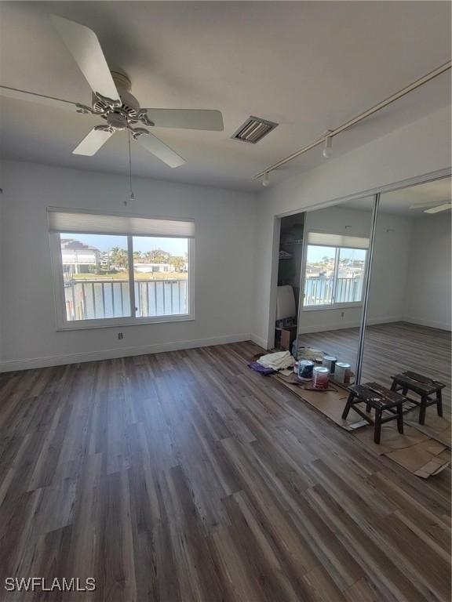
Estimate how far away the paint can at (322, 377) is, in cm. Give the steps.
Edge pixels: (321, 366), (321, 389)
True size ≈ 28.1 cm
Apparent size = 389 - 366 = 23 px
Focal length ≈ 240 px
Distance = focal length · true size / apparent size = 240 · 28.1 / 23 = 293.2 cm
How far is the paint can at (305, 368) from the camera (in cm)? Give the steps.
Edge pixels: (305, 359), (305, 380)
True size ≈ 26.9 cm
Apparent size = 380 - 359 = 21 px
Distance = focal length · true size / apparent size = 240 · 26.9 / 21 = 307.4 cm
